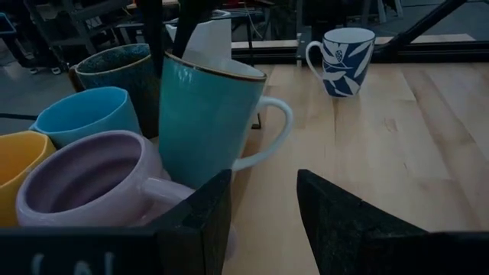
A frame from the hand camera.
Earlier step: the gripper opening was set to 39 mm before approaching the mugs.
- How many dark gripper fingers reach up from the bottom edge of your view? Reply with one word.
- Two
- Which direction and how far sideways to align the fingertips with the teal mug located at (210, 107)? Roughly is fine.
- left 0.04 metres
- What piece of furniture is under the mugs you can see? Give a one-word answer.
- Table
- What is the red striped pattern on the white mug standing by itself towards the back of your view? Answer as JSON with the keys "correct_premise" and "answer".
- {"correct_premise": false, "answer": "The pattern on that white mug is not red stripes; it is blue and leaf-like."}
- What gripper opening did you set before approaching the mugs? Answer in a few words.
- 39 mm
